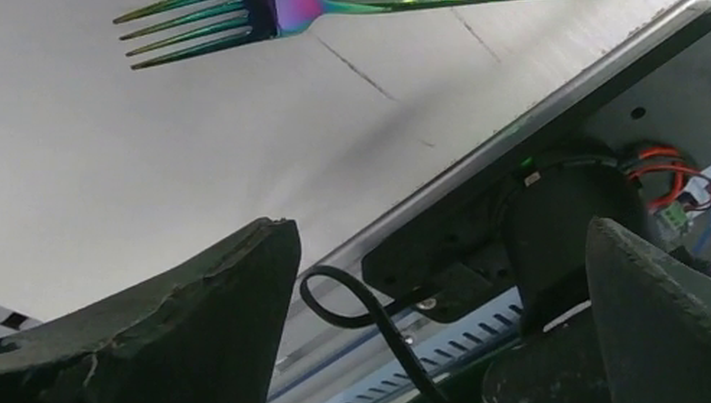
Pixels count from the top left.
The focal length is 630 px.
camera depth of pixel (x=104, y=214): 27.9cm.
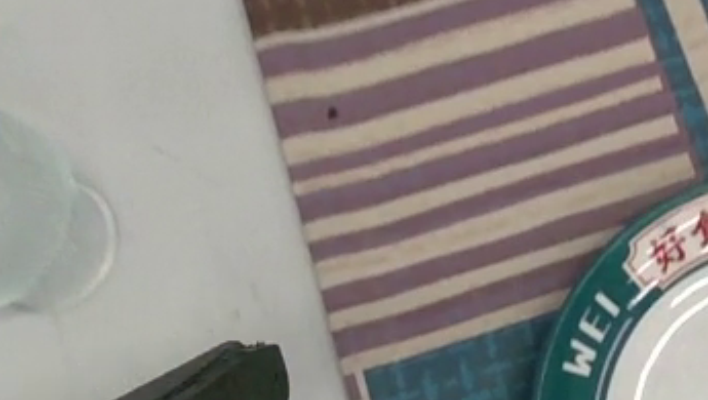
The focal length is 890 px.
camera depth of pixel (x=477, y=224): 35.1cm.
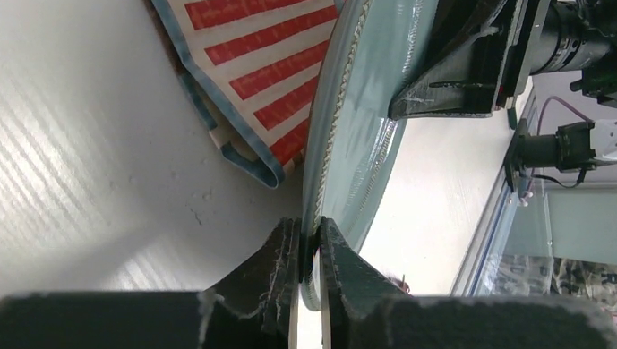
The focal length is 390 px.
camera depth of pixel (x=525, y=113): 82.5cm.
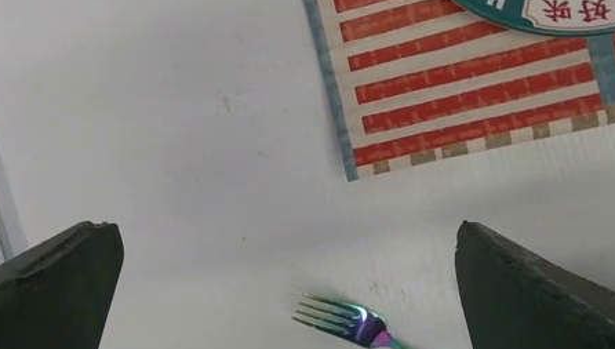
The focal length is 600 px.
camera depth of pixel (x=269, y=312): 38.1cm.
